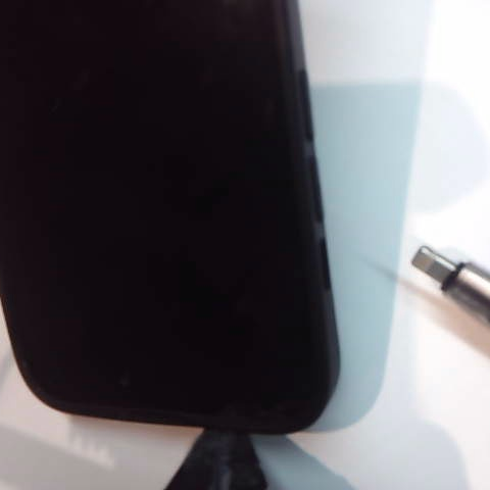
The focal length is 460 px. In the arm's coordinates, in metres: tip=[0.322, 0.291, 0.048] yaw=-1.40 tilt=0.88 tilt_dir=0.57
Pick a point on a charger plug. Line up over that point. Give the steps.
Charger plug: pixel (482, 296)
Going straight down, the gripper lands at: (228, 423)
Offset right in the image ≈ 0.051 m
Offset up in the image ≈ 0.025 m
Image right, in the arm's axes = (cos(yaw), sin(yaw)) = (cos(-1.40), sin(-1.40)) = (0.170, -0.985)
Image up, in the arm's axes = (-sin(yaw), cos(yaw)) = (0.985, 0.170)
Move = offset right * image right + offset up * image up = 0.051 * (0.170, -0.985) + 0.025 * (0.985, 0.170) = (0.033, -0.046) m
Target = tip + move = (0.322, 0.291) + (0.033, -0.046) = (0.355, 0.245) m
Length of the move = sqrt(0.033^2 + (-0.046)^2) = 0.057 m
Lined up to begin with (within 0.02 m)? 0.057 >= 0.02, so no
